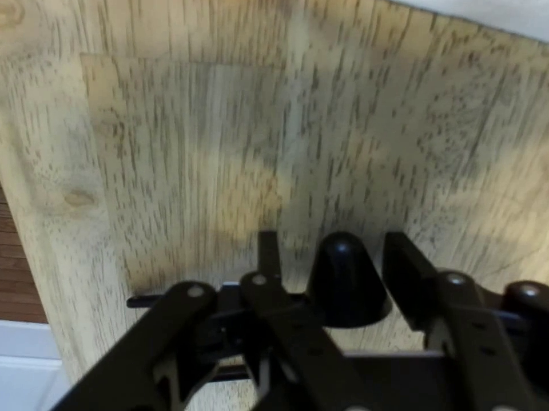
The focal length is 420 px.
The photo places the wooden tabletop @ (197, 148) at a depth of 0.15 m.
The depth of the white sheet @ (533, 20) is 0.12 m.
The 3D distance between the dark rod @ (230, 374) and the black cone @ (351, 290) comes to 0.10 m.
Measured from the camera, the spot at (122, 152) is 0.15 m away.
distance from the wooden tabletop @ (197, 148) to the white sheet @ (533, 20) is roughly 0.11 m
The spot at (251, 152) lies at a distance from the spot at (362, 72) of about 0.04 m.
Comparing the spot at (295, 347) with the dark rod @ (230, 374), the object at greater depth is the dark rod @ (230, 374).
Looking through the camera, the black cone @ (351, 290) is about 0.16 m away.
